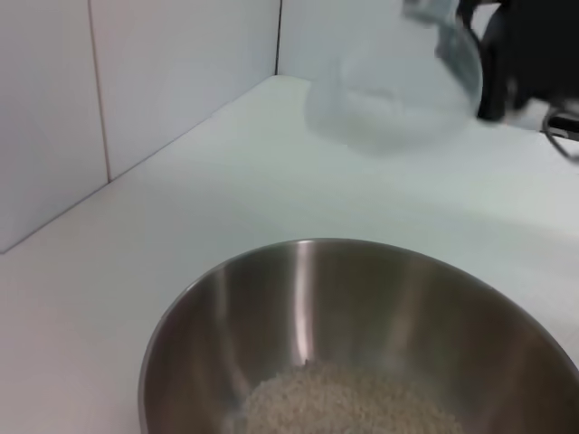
Estimate depth: point (275,418).

34.5 centimeters

Estimate depth: point (348,268).

37.0 centimeters

Estimate depth: point (167,284).

44.5 centimeters

Estimate depth: point (128,325).

40.7 centimeters

Estimate depth: point (81,144).

50.8 centimeters

Estimate depth: point (503,299).

33.3 centimeters

Find the depth of point (177,330).

30.2 centimeters

Find the distance between point (348,268) and point (177,330).

12.5 centimeters

